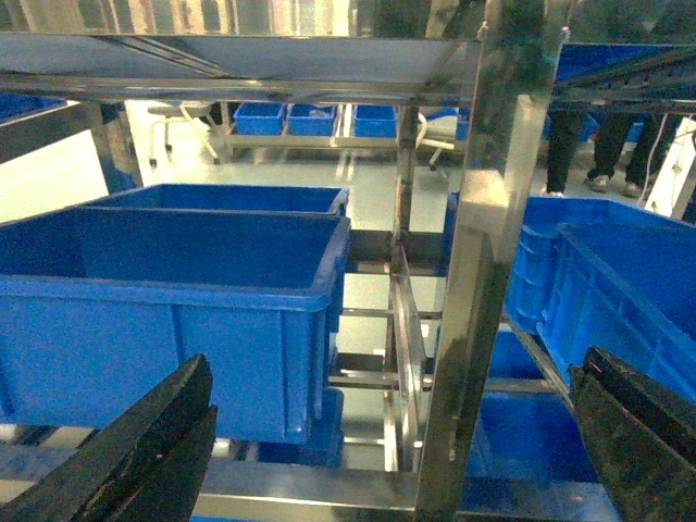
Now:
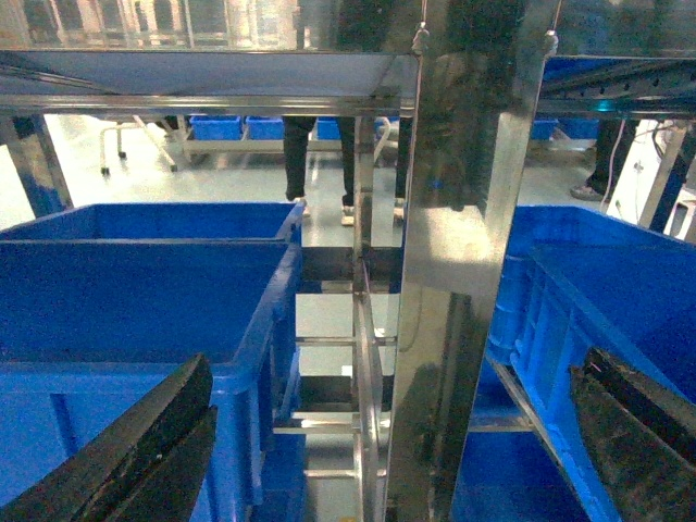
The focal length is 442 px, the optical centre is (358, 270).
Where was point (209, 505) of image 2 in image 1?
[283, 406]
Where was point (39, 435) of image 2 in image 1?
[159, 340]
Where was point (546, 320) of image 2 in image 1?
[570, 287]
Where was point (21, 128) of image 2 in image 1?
[105, 115]
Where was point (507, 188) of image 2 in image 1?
[534, 132]
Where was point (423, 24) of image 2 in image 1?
[485, 20]
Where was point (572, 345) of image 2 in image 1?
[592, 304]
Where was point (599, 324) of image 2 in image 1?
[615, 282]
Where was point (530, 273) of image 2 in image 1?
[557, 247]
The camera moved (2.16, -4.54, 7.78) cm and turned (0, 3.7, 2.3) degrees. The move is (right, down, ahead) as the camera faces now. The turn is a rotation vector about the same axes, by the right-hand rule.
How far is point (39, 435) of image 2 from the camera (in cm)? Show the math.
Match in image 1: (159, 340)
Lens distortion: small
Corrected for the turn = (159, 340) rotated by (0, -3.7, -2.3) degrees = (127, 351)
Parallax in x = 127 - 39 = 88 px
Pixels from centre = 127 - 358 = -231 px
Depth = (focal length · move right - pixels from centre · move ahead) / parallax = (442 · 2.16 - (-231) · 7.78) / 88 = (954.72 - (-1797.18)) / 88 = 2751.9 / 88 = 31.3 cm
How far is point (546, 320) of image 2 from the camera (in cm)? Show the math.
Match in image 1: (570, 287)
Lens distortion: small
Corrected for the turn = (570, 287) rotated by (0, -3.7, -2.3) degrees = (536, 279)
Parallax in y = 279 - 320 = -41 px
Pixels from centre = 279 - 270 = 9 px
Depth = (focal length · move down - pixels from centre · move ahead) / parallax = (442 · (-4.54) - 9 · 7.78) / (-41) = (-2006.68 - 70.02) / (-41) = -2076.7 / (-41) = 50.7 cm
